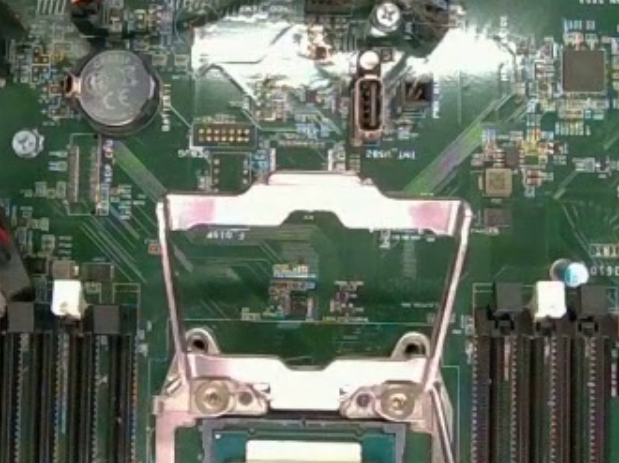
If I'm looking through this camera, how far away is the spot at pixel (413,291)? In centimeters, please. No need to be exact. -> 19 centimetres
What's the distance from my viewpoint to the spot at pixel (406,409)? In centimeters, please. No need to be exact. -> 19 centimetres
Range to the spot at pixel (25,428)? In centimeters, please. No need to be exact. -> 19 centimetres
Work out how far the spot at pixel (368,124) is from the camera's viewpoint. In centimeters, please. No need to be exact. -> 19 centimetres
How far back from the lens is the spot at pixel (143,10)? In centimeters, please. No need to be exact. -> 20 centimetres
